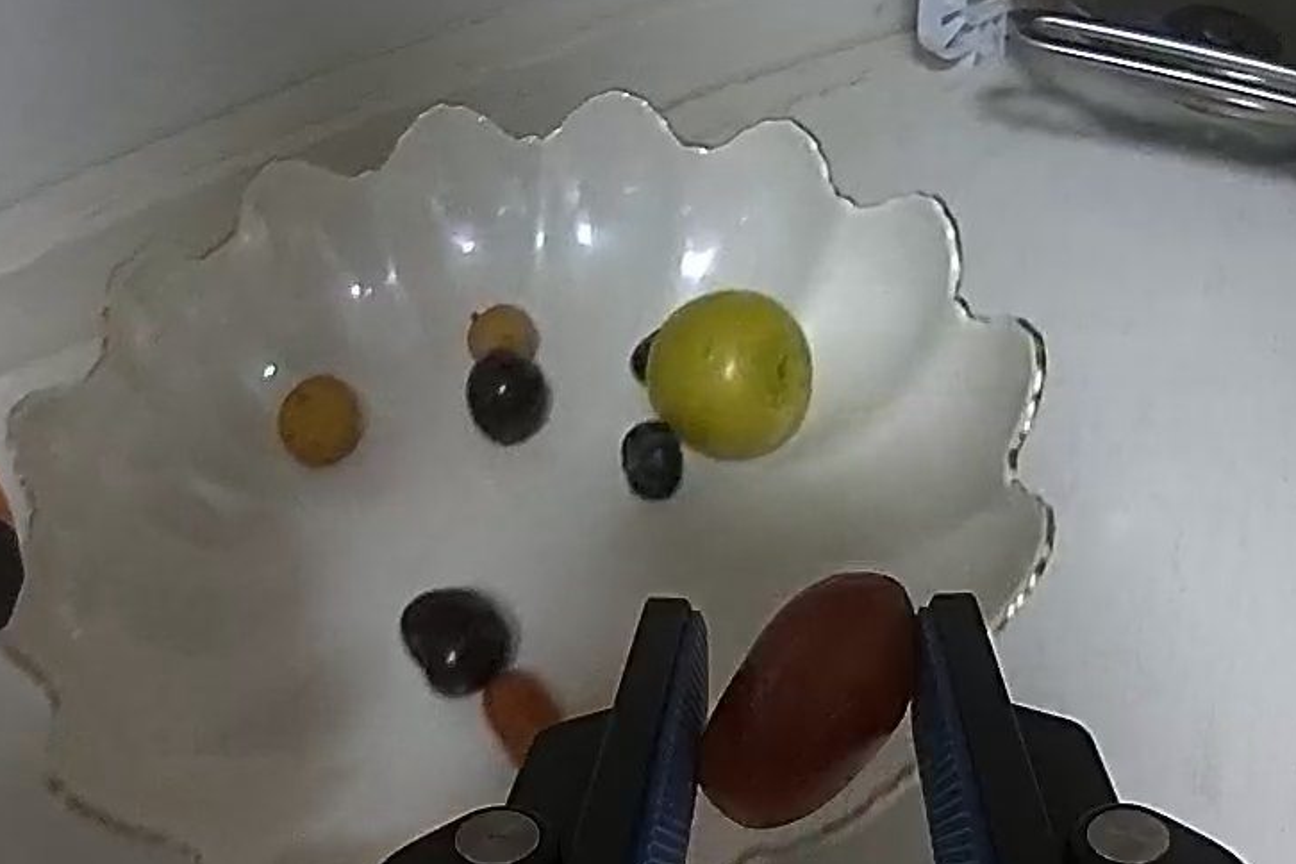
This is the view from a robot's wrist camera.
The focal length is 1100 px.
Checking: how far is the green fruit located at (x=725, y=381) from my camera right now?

Approx. 12.0 inches.

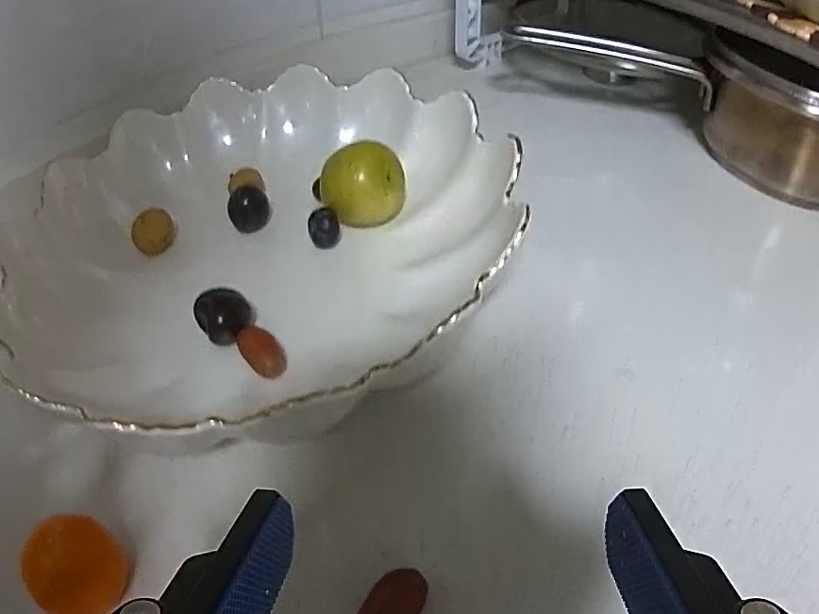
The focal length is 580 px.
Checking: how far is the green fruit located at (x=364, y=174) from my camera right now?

Approx. 11.9 inches.

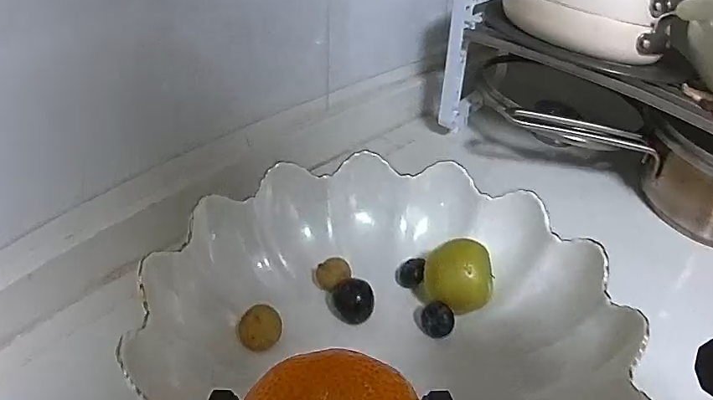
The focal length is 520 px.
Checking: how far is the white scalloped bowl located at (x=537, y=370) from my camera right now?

Approx. 11.6 inches.

